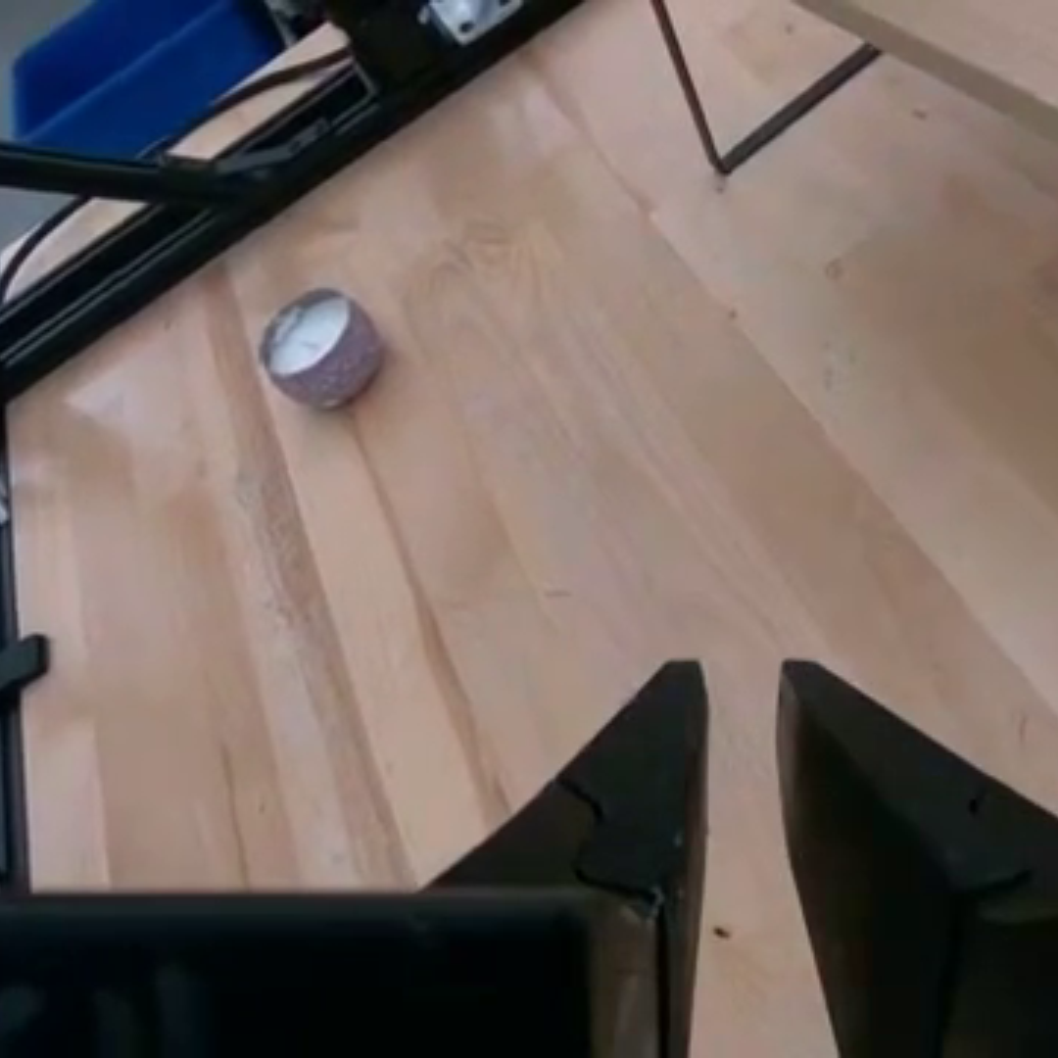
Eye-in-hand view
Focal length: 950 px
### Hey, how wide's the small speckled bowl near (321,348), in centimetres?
approximately 6.0 cm

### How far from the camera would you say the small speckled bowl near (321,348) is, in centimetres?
approximately 49.1 cm

